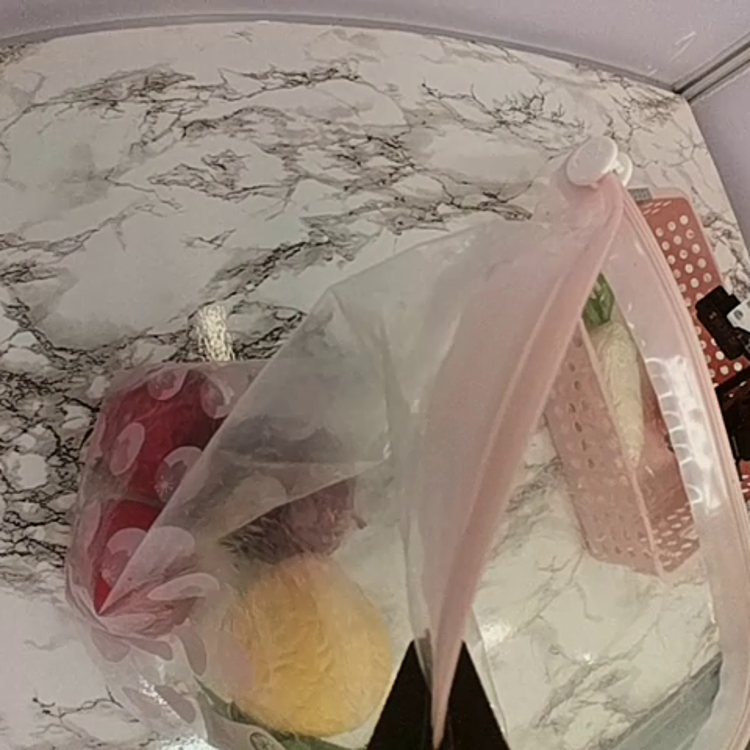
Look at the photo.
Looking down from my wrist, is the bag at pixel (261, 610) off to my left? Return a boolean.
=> true
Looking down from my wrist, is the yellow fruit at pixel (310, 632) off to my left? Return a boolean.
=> true
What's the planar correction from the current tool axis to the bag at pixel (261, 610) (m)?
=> left by 0.069, then down by 0.071
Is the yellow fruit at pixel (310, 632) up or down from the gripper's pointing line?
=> down
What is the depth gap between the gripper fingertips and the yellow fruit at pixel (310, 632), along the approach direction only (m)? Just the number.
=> 0.065
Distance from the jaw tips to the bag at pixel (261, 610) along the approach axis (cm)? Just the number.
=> 7.1
